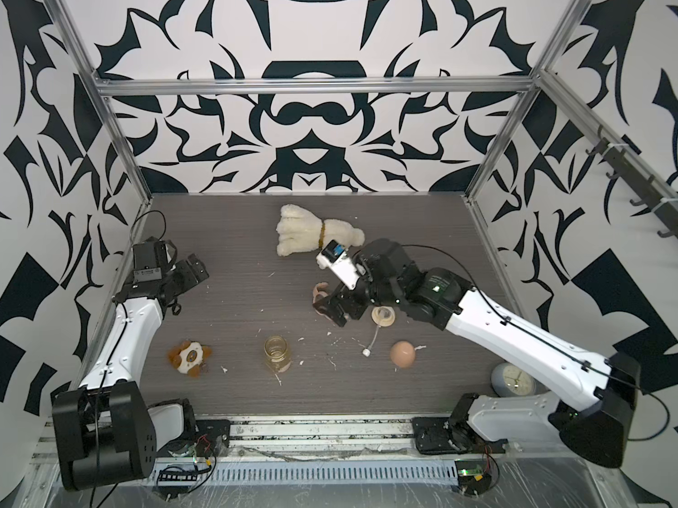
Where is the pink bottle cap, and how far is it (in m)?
(402, 354), 0.841 m
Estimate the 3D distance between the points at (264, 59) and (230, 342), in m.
0.741
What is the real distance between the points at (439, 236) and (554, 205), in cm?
31.8
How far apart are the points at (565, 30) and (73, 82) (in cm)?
122.2
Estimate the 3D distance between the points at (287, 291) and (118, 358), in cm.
57.3
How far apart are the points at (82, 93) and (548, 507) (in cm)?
143.5
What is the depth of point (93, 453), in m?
0.413
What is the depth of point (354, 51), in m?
0.891
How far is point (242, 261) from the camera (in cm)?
106.1
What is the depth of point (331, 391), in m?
0.828
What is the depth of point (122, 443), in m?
0.406
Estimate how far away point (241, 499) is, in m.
0.689
